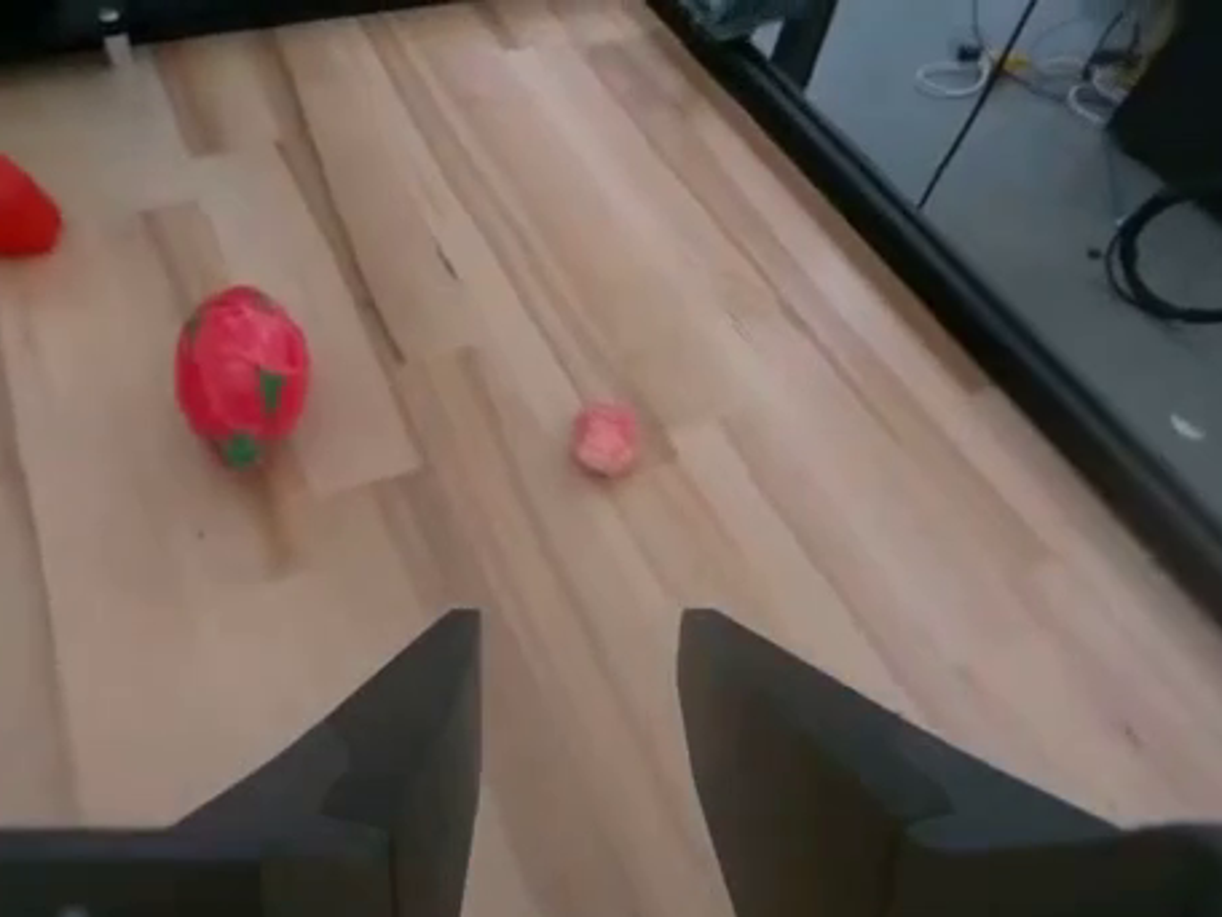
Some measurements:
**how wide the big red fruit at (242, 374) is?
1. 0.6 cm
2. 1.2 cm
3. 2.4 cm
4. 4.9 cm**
4

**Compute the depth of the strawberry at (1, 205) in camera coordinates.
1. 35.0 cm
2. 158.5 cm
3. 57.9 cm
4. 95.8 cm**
1

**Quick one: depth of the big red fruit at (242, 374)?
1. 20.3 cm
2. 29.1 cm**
2

